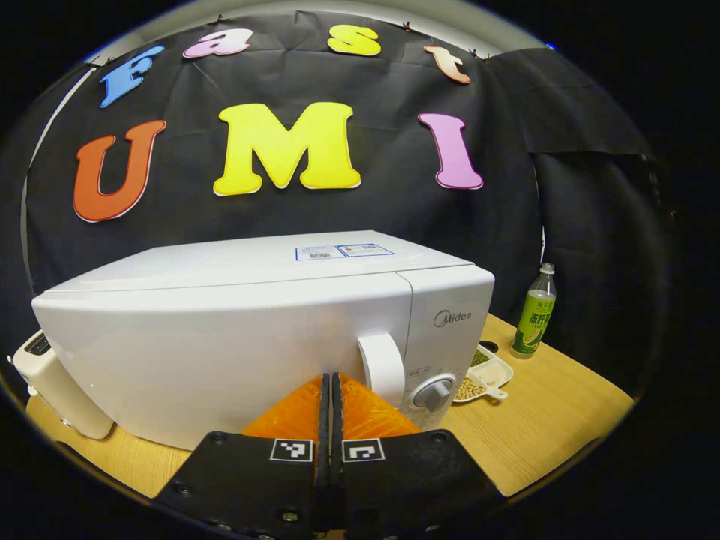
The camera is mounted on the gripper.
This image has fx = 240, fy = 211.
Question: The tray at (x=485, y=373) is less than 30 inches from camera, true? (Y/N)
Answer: Y

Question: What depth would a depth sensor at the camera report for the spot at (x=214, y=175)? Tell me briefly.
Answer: The depth is 15.9 inches.

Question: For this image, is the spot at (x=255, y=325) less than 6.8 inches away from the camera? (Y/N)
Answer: Y

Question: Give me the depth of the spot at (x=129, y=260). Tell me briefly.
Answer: It's about 7.2 inches away.

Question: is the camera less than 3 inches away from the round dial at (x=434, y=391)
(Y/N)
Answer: N

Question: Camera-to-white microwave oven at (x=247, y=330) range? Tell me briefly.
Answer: Estimated at 4.2 inches.

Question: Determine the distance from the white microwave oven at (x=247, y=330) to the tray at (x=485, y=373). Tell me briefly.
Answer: approx 14.8 inches

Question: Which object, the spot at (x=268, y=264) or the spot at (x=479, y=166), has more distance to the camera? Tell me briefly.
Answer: I'd go with the spot at (x=479, y=166).

